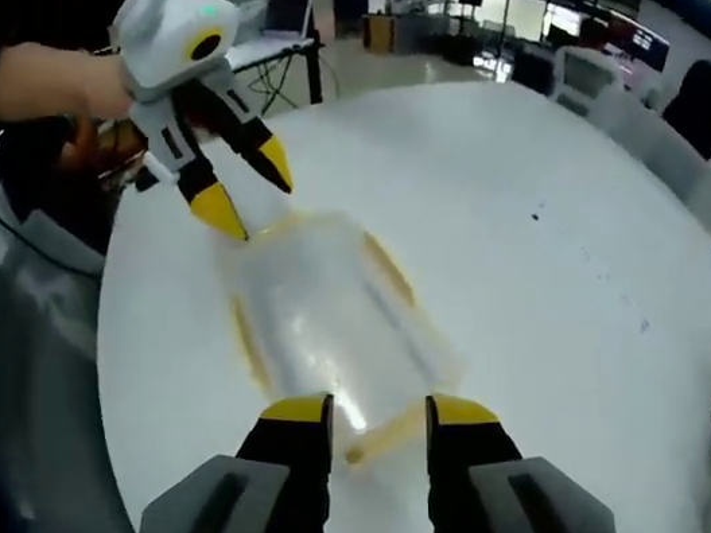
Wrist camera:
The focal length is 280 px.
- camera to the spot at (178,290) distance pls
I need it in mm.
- 284 mm.
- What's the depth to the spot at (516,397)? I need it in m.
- 0.191 m.
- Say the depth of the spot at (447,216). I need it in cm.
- 31.9 cm.
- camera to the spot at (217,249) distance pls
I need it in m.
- 0.315 m.
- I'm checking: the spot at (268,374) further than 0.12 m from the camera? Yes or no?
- Yes.
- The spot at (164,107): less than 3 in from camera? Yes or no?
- No.
